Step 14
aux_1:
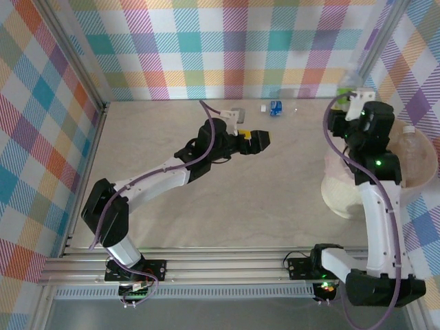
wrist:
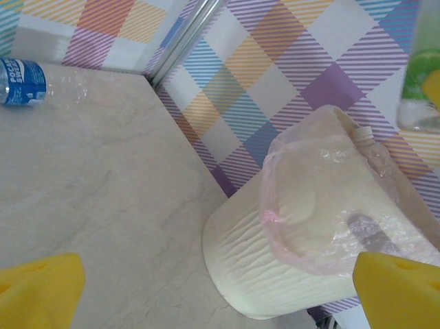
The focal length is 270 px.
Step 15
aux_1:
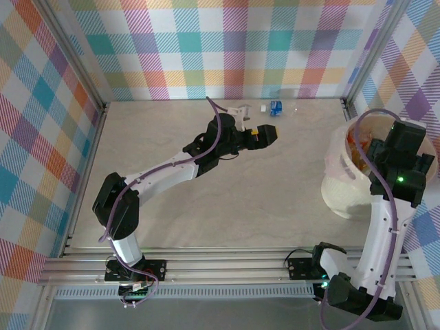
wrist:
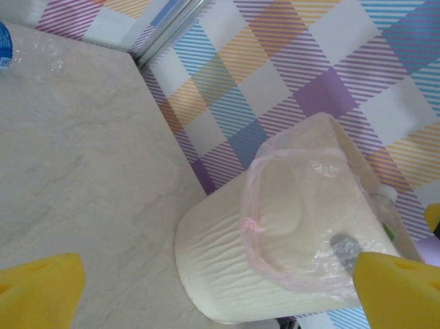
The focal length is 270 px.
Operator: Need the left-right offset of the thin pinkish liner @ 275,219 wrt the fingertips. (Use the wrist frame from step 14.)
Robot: Right by 2.9 inches
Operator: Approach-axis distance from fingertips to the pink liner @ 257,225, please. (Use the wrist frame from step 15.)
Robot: Approx. 7.5 inches
